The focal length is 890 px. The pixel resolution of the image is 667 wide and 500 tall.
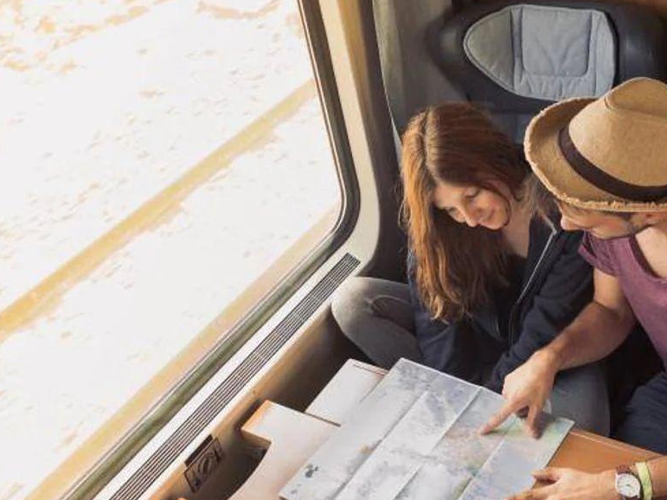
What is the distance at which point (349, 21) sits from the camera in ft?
8.89

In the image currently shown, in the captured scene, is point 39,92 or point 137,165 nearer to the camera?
point 39,92

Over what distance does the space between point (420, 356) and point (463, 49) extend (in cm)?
91

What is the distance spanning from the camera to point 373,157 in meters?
2.95

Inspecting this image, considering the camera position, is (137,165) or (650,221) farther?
(137,165)

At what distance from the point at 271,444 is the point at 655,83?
115 centimetres

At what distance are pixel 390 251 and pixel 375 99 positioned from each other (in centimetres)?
53

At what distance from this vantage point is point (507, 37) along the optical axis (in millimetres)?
2557

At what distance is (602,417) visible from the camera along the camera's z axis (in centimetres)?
202

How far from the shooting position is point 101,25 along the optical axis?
2531 millimetres

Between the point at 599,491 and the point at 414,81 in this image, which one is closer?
the point at 599,491

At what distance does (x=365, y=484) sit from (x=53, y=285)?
4.56 ft

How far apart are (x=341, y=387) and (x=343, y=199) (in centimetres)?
102

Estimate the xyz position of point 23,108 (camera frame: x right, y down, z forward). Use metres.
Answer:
(-0.85, -0.39, 2.42)

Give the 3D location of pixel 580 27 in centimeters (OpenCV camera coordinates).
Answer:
(68, -61, 241)

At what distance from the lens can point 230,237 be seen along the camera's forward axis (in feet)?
10.6

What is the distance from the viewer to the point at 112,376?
8.93ft

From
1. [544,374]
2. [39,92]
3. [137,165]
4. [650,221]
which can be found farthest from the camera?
[137,165]

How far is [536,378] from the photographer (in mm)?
1907

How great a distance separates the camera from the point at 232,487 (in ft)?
7.93

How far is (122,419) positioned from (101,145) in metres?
0.86

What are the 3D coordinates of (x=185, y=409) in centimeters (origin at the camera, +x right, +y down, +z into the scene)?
(-40, 43, 241)

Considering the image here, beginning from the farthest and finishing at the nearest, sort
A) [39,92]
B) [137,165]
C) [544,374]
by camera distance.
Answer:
[137,165], [39,92], [544,374]
